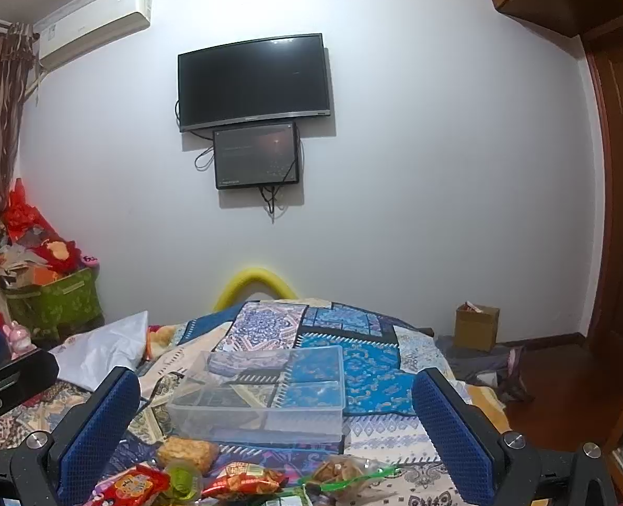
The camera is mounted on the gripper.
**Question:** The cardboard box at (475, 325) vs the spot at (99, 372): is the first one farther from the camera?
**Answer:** Yep

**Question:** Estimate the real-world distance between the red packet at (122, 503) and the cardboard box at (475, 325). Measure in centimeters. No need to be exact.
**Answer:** 143 centimeters

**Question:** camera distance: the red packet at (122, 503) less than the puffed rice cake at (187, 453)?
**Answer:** Yep

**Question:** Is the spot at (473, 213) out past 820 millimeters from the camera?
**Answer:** Yep

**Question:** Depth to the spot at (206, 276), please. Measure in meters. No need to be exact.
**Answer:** 1.61 meters

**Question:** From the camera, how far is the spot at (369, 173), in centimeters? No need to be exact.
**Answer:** 149 centimeters

